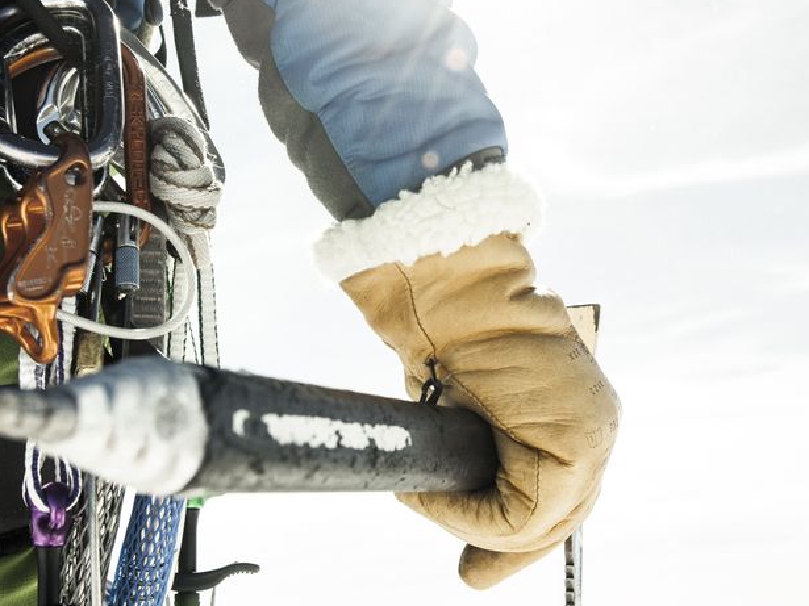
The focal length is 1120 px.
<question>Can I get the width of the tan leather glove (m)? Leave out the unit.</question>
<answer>0.106</answer>
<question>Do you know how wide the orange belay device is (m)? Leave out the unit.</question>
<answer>0.043</answer>
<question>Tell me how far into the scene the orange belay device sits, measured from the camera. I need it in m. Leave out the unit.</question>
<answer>0.565</answer>
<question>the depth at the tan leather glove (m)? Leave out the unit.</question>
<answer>0.668</answer>
